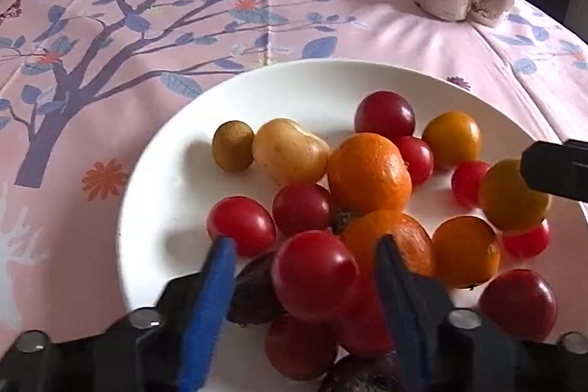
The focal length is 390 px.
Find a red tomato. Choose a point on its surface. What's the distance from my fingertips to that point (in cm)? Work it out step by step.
Where the fingertips would meet: pixel (303, 251), depth ≈ 13.1 cm
Red tomato: pixel (314, 273), depth ≈ 12.7 cm
Forward = object depth - fingertip depth = 12.7 - 13.1 = -0.4 cm
Right of the fingertips ≈ 0.4 cm
Down from the fingertips ≈ 0.7 cm
Total distance = √(forward² + right² + down²) = √((-0.4)² + 0.4² + 0.7²) = 0.9 cm
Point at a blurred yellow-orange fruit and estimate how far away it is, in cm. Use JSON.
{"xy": [511, 194], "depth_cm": 15.6}
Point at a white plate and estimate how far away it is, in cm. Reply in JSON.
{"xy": [157, 213], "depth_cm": 18.5}
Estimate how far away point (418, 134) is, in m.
0.269
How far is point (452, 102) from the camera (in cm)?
26.8
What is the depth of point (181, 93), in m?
0.295
